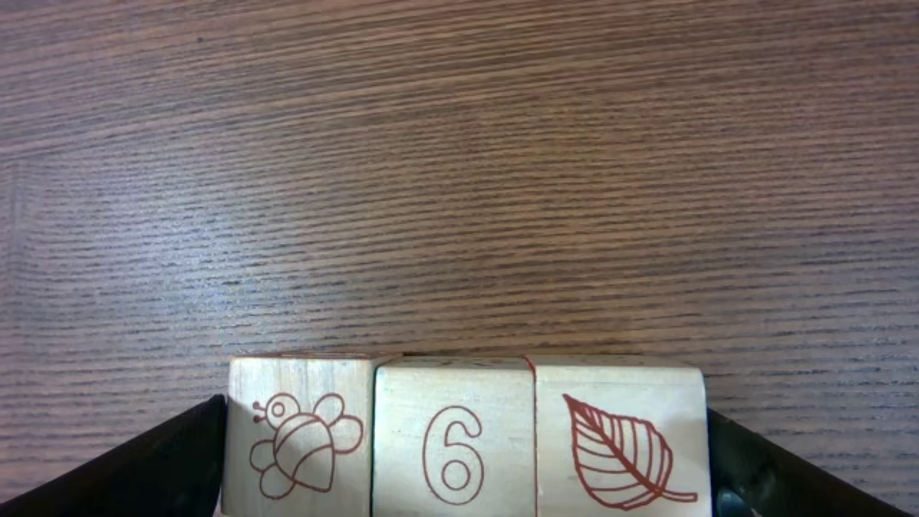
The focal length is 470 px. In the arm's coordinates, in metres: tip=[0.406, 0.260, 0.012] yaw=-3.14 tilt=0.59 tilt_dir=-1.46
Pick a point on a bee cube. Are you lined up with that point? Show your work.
Bee cube: pixel (302, 395)
Where the gripper would land: (454, 428)
Error right in the image ≈ -0.026 m
Error up in the image ≈ 0.008 m
Image right, in the arm's axes = (cos(yaw), sin(yaw)) = (cos(-3.14), sin(-3.14)) = (-1.000, -0.002)
Image up, in the arm's axes = (-sin(yaw), cos(yaw)) = (0.002, -1.000)
Move = error right × image right + error up × image up = -0.026 × (-1.000, -0.002) + 0.008 × (0.002, -1.000) = (0.026, -0.008) m
New position = tip + move = (0.406, 0.260) + (0.026, -0.008) = (0.432, 0.252) m
Distance to move = √(0.026² + (-0.008)²) = 0.027 m
Lined up (within 0.02 m)? 0.027 ≥ 0.02, so no
